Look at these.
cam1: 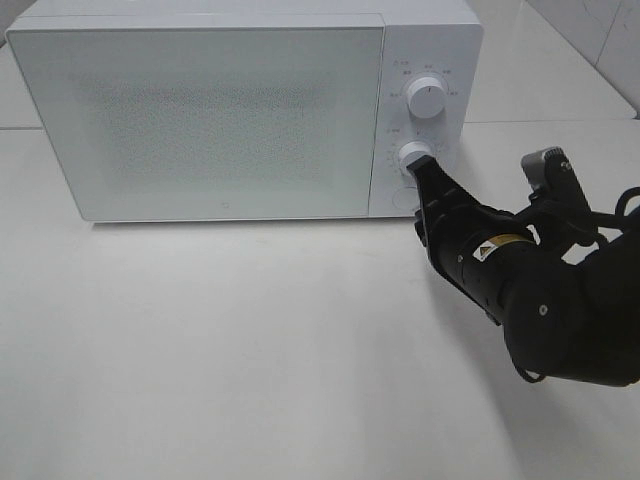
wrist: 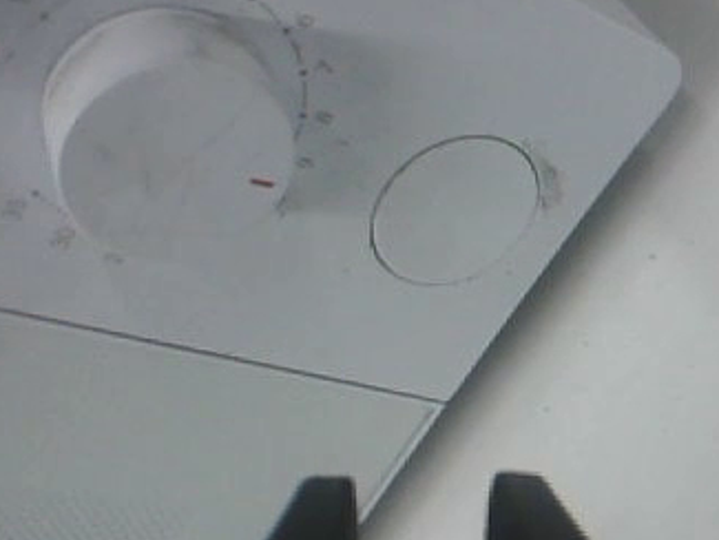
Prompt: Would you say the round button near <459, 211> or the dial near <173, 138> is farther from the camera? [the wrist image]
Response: round button

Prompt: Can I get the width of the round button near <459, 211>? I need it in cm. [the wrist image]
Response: 3.6

